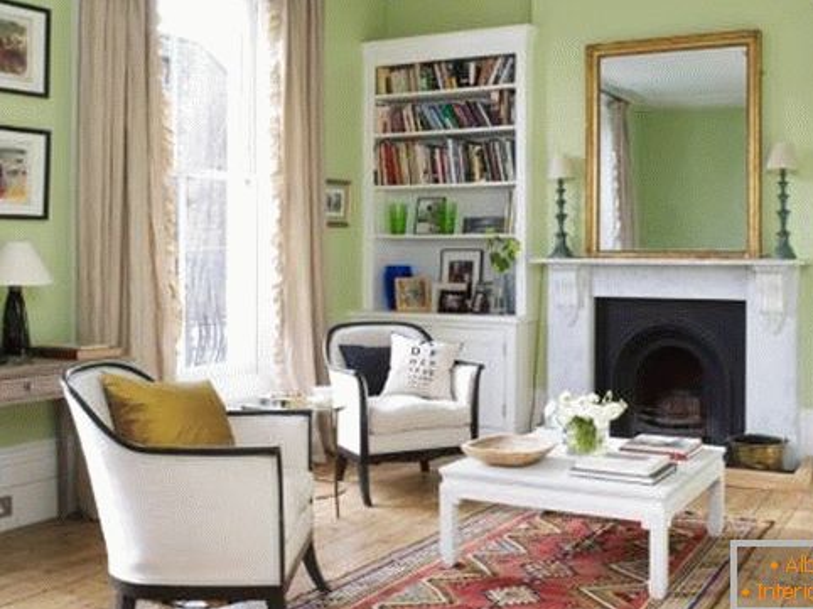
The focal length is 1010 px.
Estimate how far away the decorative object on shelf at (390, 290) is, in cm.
678.5
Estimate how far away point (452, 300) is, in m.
6.61
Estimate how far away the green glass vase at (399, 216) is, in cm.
675.0
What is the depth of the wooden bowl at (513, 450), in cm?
396.2
